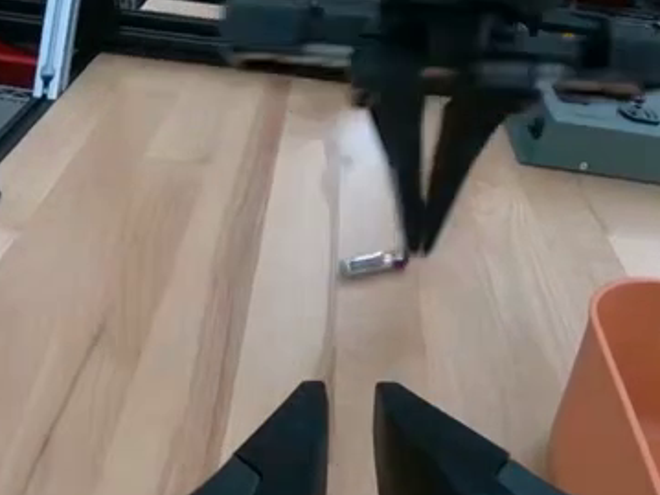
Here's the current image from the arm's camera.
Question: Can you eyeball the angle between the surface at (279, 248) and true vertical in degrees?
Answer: 90

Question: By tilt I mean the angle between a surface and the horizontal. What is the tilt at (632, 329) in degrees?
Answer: 78

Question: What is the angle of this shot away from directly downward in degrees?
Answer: 54

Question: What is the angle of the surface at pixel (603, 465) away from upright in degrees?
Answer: 8

